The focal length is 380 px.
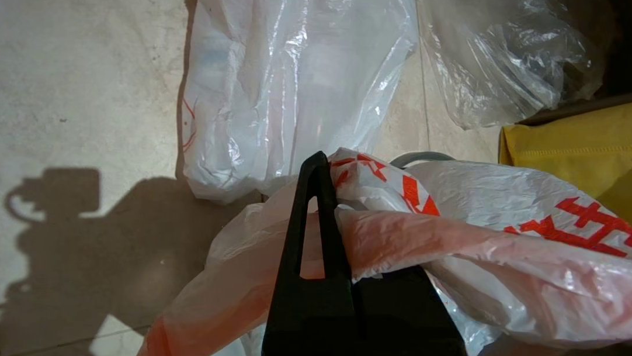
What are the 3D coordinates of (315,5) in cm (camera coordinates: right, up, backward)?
(-0.2, 19.2, -42.3)

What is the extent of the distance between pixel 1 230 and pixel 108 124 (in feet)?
0.518

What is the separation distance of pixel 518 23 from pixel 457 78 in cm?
12.3

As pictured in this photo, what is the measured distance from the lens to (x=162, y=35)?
471 mm

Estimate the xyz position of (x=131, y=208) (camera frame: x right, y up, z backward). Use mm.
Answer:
(-223, -37, -445)

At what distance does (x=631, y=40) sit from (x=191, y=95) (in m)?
0.911

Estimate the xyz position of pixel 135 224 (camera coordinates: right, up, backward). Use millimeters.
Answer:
(-218, -57, -446)

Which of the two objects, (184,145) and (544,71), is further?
(544,71)

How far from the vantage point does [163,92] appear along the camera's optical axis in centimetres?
46.8

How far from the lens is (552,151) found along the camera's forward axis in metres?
0.640

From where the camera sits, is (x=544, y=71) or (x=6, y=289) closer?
(x=6, y=289)

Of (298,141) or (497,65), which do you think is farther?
(497,65)

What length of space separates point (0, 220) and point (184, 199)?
192 millimetres

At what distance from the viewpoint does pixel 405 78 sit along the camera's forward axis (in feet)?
2.086

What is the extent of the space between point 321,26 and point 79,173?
32.7 cm

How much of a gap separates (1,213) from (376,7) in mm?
472

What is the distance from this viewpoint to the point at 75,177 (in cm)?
42.0

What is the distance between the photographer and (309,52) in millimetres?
448

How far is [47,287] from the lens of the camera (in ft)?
1.318

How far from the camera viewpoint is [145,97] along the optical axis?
45.8 cm

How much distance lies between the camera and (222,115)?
39.8cm
